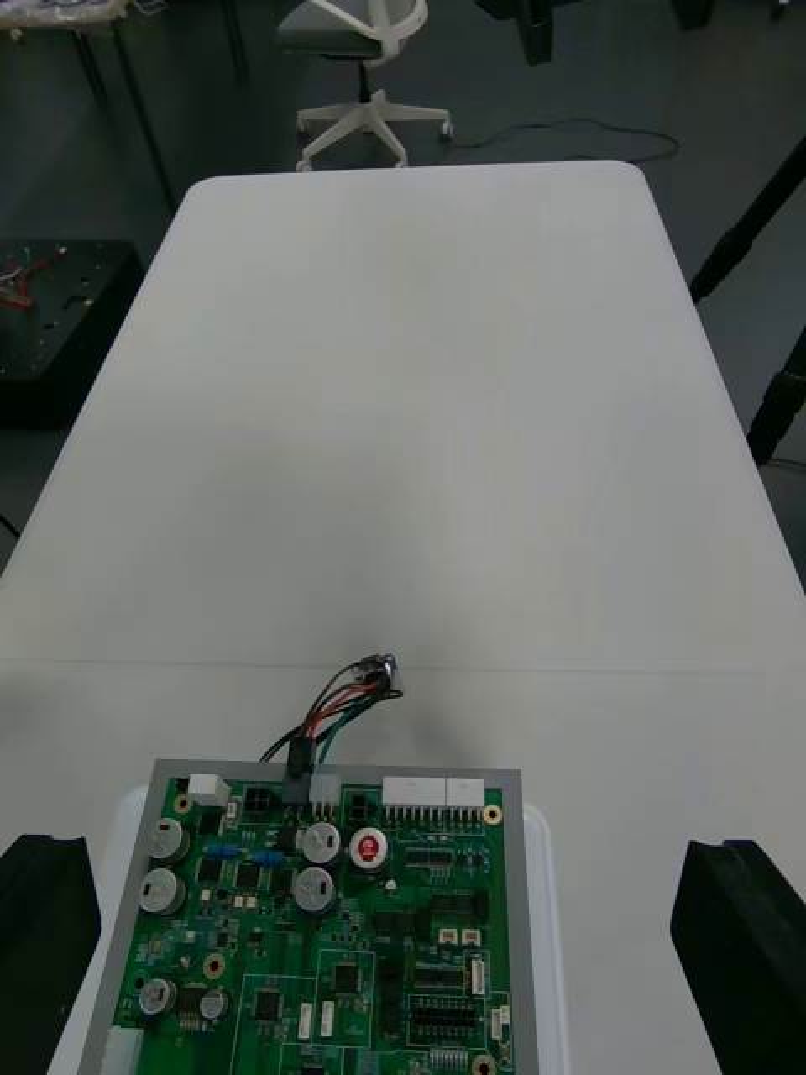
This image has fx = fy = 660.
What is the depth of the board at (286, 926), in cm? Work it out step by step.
Real size ≈ 17.3 cm
Opposite edges: (135, 926), (507, 926)
Size in the image = 507 − 135 = 372 px
Distance = focal length × real size ÷ size in the image = 660 × 17.3 ÷ 372 = 30.7 cm
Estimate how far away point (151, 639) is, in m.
0.574
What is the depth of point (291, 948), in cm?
29.8
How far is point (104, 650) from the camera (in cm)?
57.0
